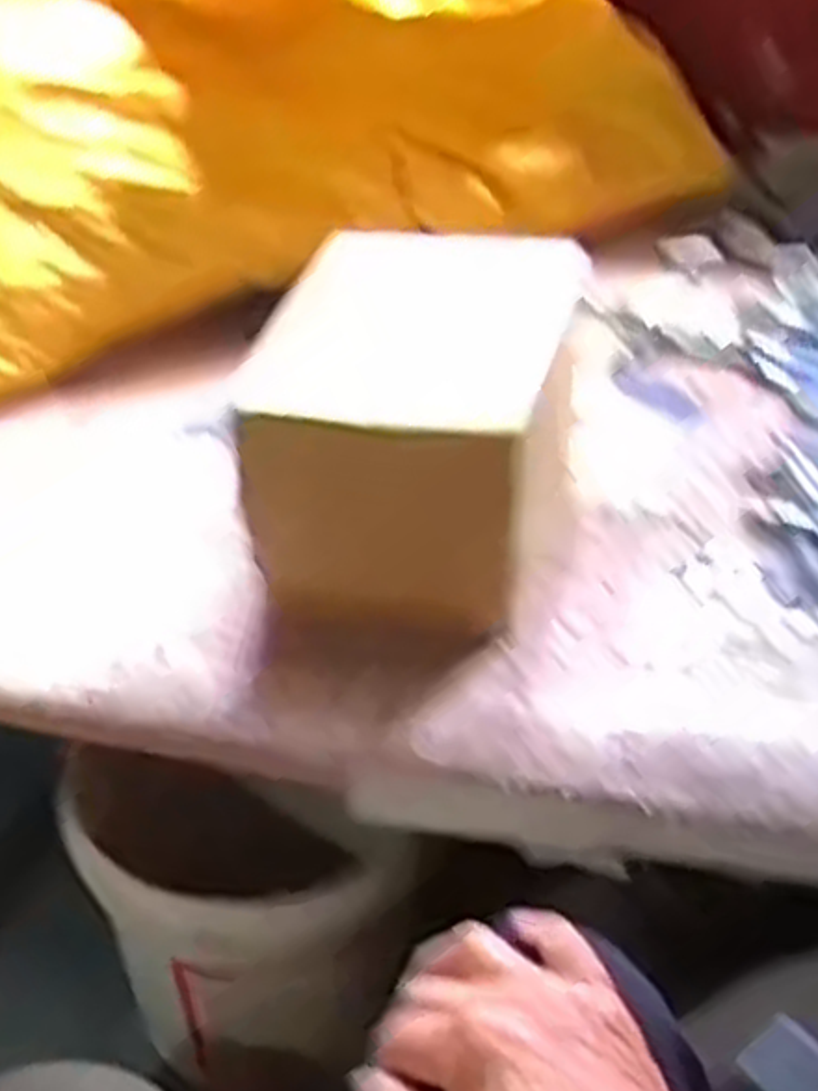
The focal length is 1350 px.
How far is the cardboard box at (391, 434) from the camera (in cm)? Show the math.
Opposite edges: (415, 234), (417, 630)
Actual size ≈ 19.8 cm
Apparent size = sqrt((417 - 415)^2 + (630 - 234)^2) = 396 px
Depth = focal length * actual size / apparent size = 1350 * 19.8 / 396 = 67.5 cm
